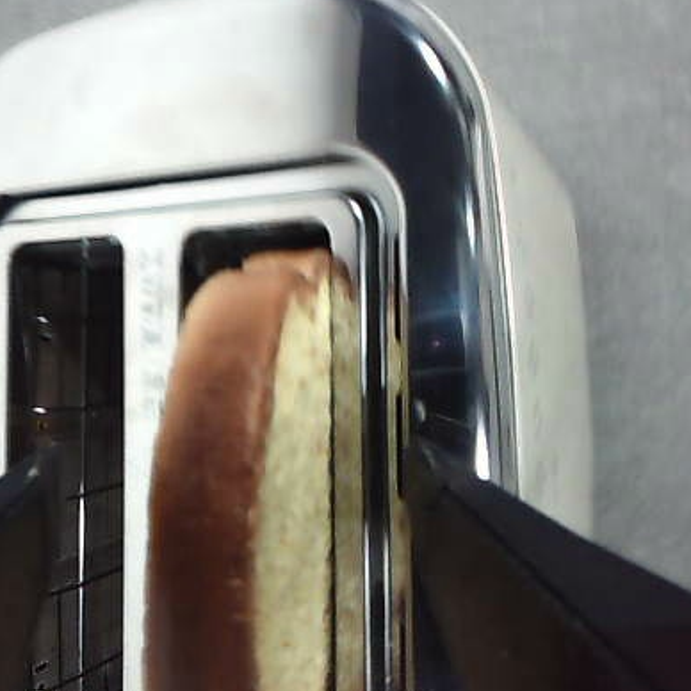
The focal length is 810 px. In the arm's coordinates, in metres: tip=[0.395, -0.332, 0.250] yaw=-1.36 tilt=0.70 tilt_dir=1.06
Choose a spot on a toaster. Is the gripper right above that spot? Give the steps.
Toaster: at (170, 136)
Going straight down, the gripper lands at: (367, 467)
Gap right in the picture ~ -0.045 m
Gap up in the picture ~ 0.074 m
Picture right, in the arm's axes = (cos(yaw), sin(yaw)) = (cos(-1.36), sin(-1.36)) = (0.209, -0.978)
Picture up, in the arm's axes = (-sin(yaw), cos(yaw)) = (0.978, 0.209)
Move = gap right * picture right + gap up * picture up = -0.045 * (0.209, -0.978) + 0.074 * (0.978, 0.209) = (0.063, 0.059) m
Target = tip + move = (0.395, -0.332) + (0.063, 0.059) = (0.458, -0.273) m
Distance to move = sqrt(0.063**2 + 0.059**2) = 0.086 m
Lined up (within 0.02 m)? 0.086 >= 0.02, so no
